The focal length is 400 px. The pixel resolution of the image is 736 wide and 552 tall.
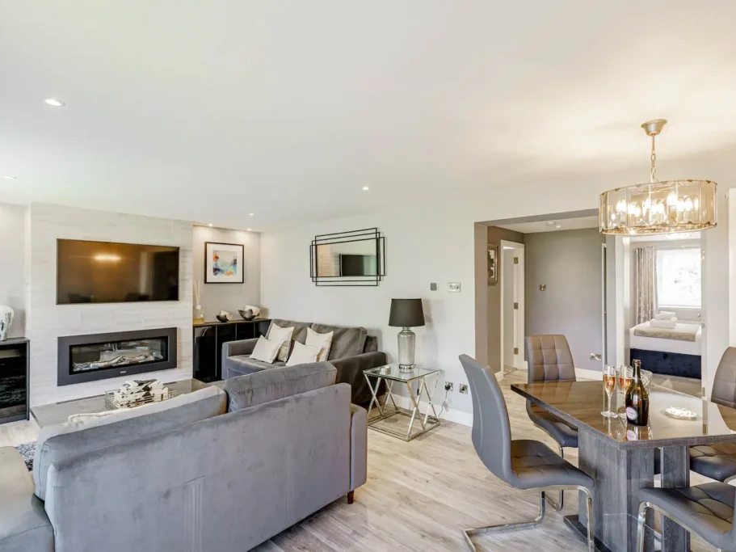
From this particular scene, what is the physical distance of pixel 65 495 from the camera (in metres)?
1.53

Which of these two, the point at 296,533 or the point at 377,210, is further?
the point at 377,210

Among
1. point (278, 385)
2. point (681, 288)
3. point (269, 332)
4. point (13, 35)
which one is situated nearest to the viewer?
point (13, 35)

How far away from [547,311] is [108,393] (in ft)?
19.0

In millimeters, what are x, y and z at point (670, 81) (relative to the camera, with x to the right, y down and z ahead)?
(1346, -867, 1715)

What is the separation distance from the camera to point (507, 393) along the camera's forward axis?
5.09 m

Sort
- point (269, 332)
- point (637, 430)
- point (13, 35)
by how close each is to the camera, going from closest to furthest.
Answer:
1. point (13, 35)
2. point (637, 430)
3. point (269, 332)

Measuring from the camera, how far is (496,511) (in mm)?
2535

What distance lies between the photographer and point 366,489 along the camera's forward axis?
284 centimetres

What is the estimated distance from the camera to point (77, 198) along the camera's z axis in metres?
4.25

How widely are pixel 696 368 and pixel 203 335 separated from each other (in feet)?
24.0

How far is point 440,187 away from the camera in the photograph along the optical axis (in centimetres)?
375

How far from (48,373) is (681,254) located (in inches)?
402

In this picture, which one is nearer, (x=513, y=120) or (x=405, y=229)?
(x=513, y=120)

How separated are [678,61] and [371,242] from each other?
3.79 meters

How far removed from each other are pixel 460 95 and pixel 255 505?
2307mm

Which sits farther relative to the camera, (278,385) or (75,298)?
(75,298)

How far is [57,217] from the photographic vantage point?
184 inches

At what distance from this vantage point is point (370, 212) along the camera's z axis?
198 inches

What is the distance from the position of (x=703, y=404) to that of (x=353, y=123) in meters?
2.64

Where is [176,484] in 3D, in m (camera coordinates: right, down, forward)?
(-0.86, 0.94, 1.81)

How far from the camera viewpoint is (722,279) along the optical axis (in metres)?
2.88

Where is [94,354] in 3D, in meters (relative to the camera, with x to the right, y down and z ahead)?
(-3.37, 0.97, 5.00)
